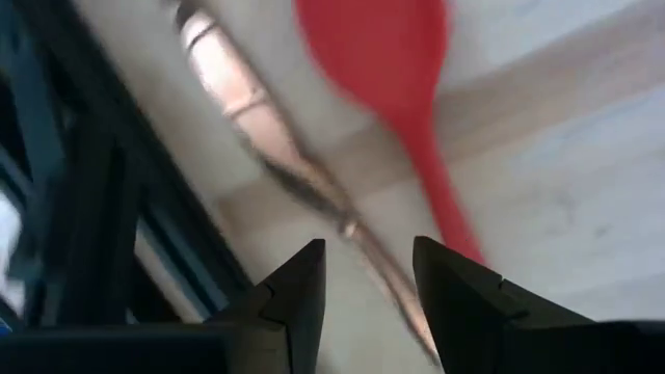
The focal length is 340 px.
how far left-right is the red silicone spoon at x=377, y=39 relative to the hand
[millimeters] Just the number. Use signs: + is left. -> -4
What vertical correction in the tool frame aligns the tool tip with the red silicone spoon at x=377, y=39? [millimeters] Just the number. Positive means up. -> +64
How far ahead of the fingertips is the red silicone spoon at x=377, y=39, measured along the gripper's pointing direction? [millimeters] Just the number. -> 26
